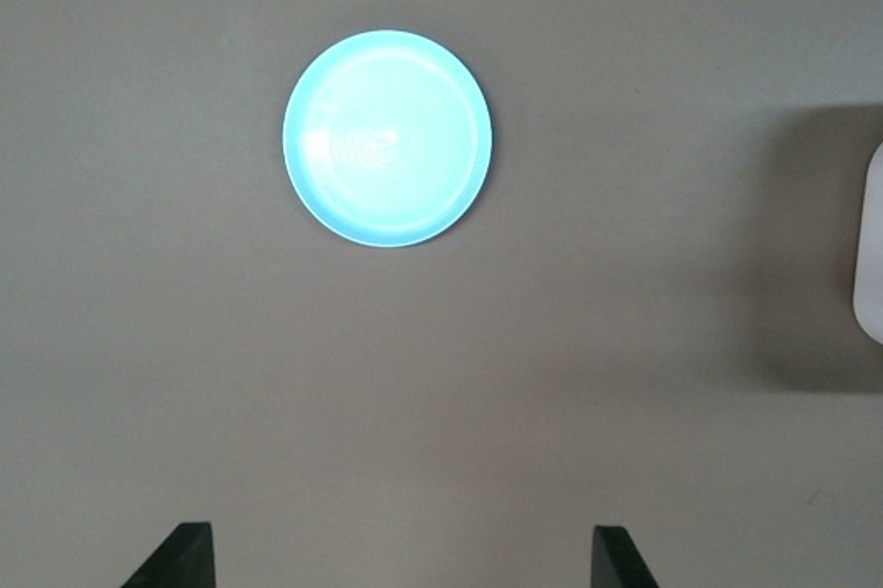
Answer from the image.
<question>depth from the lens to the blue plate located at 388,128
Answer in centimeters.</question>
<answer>57.2 cm</answer>
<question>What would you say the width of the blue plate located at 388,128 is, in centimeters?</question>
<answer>18.4 cm</answer>
